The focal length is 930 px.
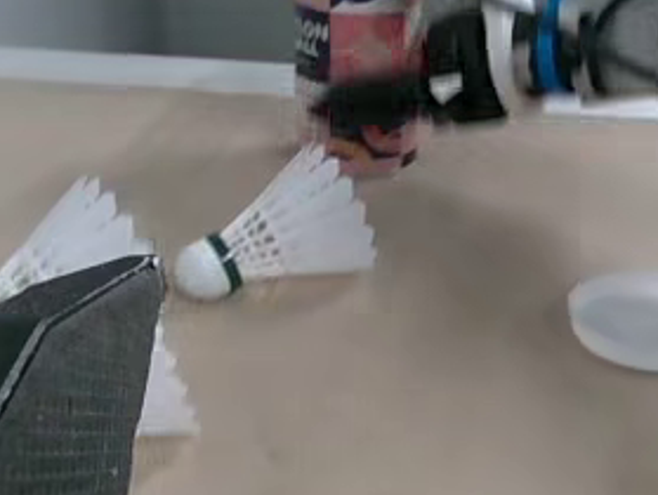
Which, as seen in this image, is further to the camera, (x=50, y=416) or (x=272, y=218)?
(x=272, y=218)

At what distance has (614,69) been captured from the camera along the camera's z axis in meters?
0.429

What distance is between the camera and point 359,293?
411 millimetres

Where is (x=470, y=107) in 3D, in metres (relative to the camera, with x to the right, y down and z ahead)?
(0.074, -0.073, 0.474)

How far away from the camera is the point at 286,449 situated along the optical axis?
31.4cm

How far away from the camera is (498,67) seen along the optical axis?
0.454 meters

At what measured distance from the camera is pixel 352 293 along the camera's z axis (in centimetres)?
41.1

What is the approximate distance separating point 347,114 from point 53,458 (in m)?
0.439

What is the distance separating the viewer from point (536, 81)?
0.454 metres

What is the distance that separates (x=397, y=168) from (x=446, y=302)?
0.150 metres

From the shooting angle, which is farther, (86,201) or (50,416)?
(86,201)

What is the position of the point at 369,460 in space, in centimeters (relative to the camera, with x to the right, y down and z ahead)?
(1.4, 6.9, 30.6)

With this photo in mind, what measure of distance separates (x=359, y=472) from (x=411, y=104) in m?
0.250

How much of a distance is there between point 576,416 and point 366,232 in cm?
14.1

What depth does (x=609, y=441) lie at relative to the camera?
308mm

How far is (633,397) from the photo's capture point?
33.1cm

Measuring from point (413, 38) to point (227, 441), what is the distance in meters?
0.270

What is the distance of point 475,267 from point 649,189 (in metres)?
0.139

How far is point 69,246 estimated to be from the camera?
1.220 feet

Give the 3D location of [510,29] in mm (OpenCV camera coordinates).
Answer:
(91, -109, 450)
